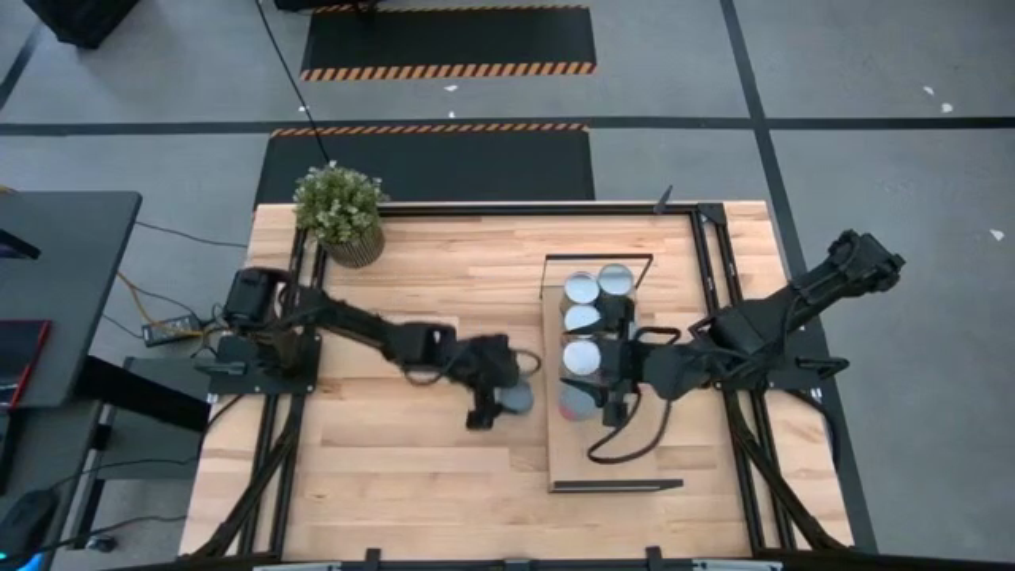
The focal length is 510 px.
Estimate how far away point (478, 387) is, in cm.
88.6
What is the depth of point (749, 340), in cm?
61.4
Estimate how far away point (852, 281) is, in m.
0.632
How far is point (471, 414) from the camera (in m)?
0.881
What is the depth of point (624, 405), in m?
0.698
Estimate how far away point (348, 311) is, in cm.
72.4
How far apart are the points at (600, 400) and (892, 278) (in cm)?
41.5
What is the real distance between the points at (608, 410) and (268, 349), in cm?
57.9
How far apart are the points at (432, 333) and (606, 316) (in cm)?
28.5
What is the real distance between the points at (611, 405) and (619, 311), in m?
0.127
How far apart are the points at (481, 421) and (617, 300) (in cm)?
32.6
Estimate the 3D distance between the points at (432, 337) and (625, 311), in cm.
31.3
